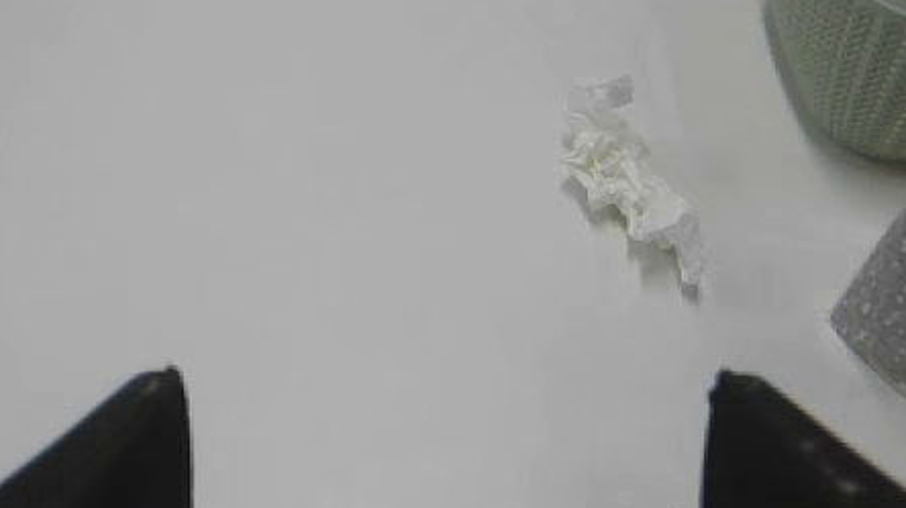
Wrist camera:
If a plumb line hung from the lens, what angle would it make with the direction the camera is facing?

Approx. 35°

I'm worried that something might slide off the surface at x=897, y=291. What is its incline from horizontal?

Approx. 87°

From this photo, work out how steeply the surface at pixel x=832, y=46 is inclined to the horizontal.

Approx. 83°

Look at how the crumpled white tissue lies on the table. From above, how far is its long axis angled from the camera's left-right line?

Approx. 66°

